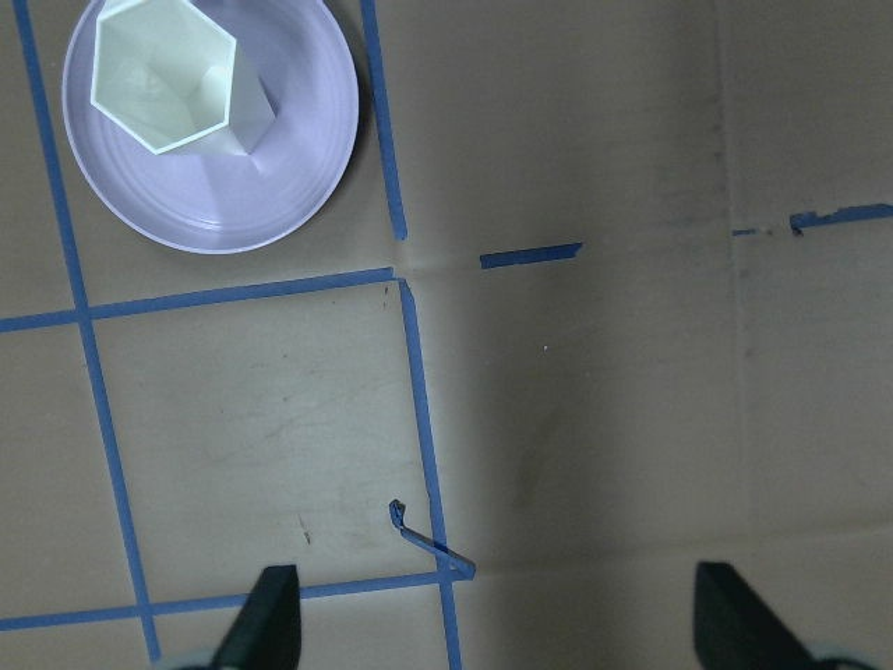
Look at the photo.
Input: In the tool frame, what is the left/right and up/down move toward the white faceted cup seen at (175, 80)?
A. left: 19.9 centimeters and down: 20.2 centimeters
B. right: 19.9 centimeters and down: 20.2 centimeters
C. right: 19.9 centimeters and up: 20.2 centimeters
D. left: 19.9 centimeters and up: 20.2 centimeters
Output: D. left: 19.9 centimeters and up: 20.2 centimeters
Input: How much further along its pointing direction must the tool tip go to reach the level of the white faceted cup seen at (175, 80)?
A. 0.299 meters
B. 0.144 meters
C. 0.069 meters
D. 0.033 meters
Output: A. 0.299 meters
